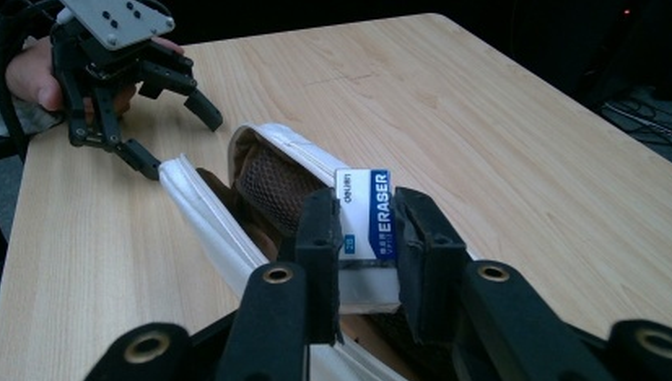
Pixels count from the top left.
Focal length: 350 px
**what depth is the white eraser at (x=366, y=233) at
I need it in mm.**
Depth: 97 millimetres.

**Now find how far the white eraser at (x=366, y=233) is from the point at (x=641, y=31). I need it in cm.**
My estimate is 180.1 centimetres.

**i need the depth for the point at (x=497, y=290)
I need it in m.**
It's about 0.062 metres away.

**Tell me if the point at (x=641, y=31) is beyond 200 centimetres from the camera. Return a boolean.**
false

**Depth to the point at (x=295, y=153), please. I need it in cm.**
Estimated at 19.6 centimetres.

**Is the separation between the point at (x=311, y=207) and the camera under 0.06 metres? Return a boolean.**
false

